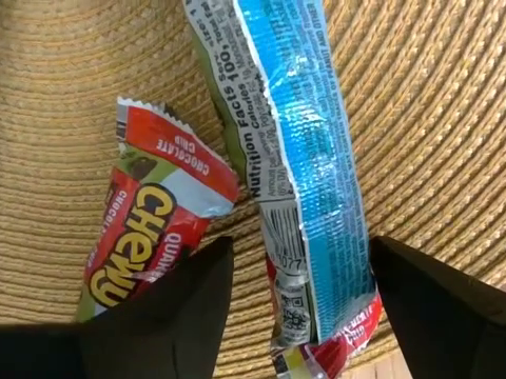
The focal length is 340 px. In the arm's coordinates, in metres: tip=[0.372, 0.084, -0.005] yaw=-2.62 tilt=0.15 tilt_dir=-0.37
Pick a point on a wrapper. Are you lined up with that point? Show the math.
Wrapper: pixel (173, 188)
Going straight down, the gripper lands at: (306, 248)
Error right in the image ≈ -0.034 m
Error up in the image ≈ 0.023 m
Image right, in the arm's axes = (cos(yaw), sin(yaw)) = (cos(-2.62), sin(-2.62)) = (-0.867, -0.498)
Image up, in the arm's axes = (-sin(yaw), cos(yaw)) = (0.498, -0.867)
Move = error right × image right + error up × image up = -0.034 × (-0.867, -0.498) + 0.023 × (0.498, -0.867) = (0.041, -0.003) m
Target = tip + move = (0.372, 0.084) + (0.041, -0.003) = (0.413, 0.081) m
Length of the move = √(0.041² + (-0.003)²) = 0.041 m
Lined up (within 0.02 m)? 0.041 ≥ 0.02, so no
